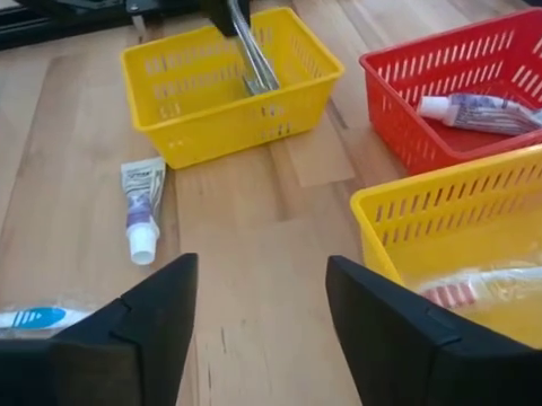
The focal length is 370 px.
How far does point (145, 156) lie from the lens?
0.302 m

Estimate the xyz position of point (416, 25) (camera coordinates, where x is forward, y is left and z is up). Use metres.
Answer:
(0.401, -0.151, 0.187)

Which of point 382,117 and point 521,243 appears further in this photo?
point 382,117

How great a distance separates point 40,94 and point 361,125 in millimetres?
326

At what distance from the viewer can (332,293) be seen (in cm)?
10.2

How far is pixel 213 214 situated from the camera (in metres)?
0.263

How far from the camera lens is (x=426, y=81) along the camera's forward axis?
0.304 m

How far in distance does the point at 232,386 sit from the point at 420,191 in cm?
14.6

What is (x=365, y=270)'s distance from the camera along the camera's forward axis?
94 mm

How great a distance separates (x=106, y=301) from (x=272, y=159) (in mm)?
159

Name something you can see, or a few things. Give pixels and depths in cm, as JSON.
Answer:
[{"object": "white tube", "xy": [142, 197], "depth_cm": 24.8}, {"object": "toothbrush", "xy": [509, 280], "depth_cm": 19.7}]

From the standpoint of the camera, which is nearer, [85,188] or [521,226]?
[521,226]

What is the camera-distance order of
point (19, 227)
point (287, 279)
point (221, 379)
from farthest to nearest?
point (19, 227) > point (287, 279) > point (221, 379)

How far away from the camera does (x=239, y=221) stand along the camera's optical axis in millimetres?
259

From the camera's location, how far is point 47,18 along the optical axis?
0.426 meters

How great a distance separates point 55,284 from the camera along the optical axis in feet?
0.762

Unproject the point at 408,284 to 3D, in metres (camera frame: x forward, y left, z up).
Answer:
(0.220, -0.078, -0.047)

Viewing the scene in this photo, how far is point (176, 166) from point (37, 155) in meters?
0.137
